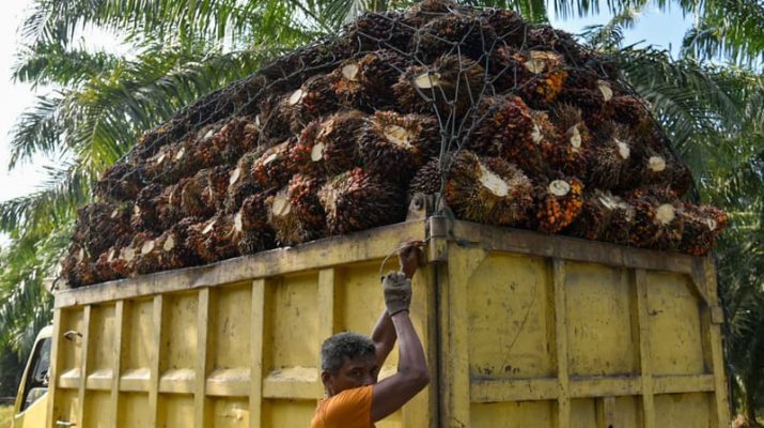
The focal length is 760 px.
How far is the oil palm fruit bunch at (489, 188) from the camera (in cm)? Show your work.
Endpoints: (444, 189), (533, 189)
True span ≈ 35.3 cm
Span in pixels = 533 − 444 = 89 px
Depth = focal length × true span ÷ span in pixels = 760 × 35.3 ÷ 89 = 301.4 cm
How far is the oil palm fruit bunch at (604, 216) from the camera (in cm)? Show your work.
Endpoints: (573, 221), (628, 236)
True span ≈ 25.9 cm
Span in pixels = √((628 − 573)² + (236 − 221)²) = 57 px
Depth = focal length × true span ÷ span in pixels = 760 × 25.9 ÷ 57 = 345.3 cm
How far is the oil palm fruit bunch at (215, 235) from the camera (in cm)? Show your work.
Endpoints: (185, 241), (237, 241)
True span ≈ 27.1 cm
Span in pixels = 237 − 185 = 52 px
Depth = focal length × true span ÷ span in pixels = 760 × 27.1 ÷ 52 = 396.1 cm
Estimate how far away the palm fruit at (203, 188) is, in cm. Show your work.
Endpoints: (207, 168), (207, 218)
True span ≈ 27.8 cm
Span in pixels = 218 − 168 = 50 px
Depth = focal length × true span ÷ span in pixels = 760 × 27.8 ÷ 50 = 422.6 cm
